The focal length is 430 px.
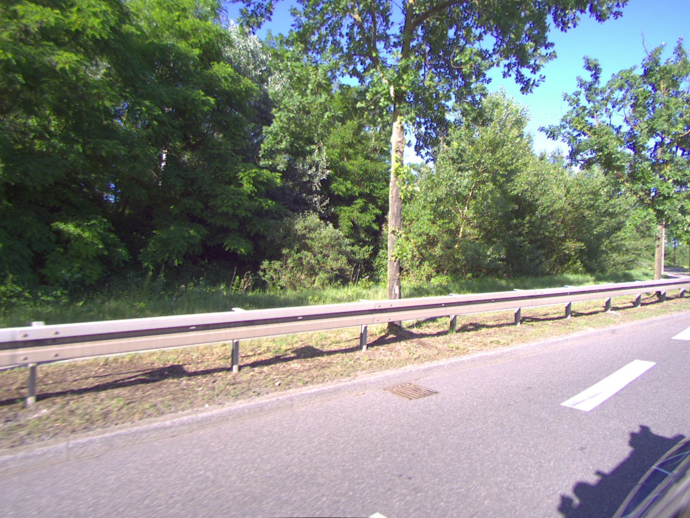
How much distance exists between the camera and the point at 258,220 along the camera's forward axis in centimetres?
1367

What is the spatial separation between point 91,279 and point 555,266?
2299cm

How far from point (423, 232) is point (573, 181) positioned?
9.87 metres

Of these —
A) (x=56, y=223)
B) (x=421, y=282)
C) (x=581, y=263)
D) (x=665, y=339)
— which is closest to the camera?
(x=665, y=339)

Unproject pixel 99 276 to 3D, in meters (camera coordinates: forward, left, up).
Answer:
(12.36, 7.31, -0.51)

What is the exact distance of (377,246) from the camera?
20.5m

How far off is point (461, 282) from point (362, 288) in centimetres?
422

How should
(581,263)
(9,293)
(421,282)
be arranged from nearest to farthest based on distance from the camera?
1. (9,293)
2. (421,282)
3. (581,263)

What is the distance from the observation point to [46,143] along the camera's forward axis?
9274mm

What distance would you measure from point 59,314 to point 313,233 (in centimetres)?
764

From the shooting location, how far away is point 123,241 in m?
12.2

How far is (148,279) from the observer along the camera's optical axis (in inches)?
520

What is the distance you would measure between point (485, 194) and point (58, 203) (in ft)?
47.5

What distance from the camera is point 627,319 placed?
9690 mm

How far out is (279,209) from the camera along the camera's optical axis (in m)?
14.7

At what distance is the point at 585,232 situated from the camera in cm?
2545

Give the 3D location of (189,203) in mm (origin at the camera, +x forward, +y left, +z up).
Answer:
(12786, 4742, 1615)

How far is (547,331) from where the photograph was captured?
7.89m

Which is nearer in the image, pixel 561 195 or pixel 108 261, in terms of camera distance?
pixel 108 261

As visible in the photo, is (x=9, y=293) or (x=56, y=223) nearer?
(x=9, y=293)

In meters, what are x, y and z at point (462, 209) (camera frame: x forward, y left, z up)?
(20.04, -5.41, 2.19)

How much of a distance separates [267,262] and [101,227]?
15.8 feet
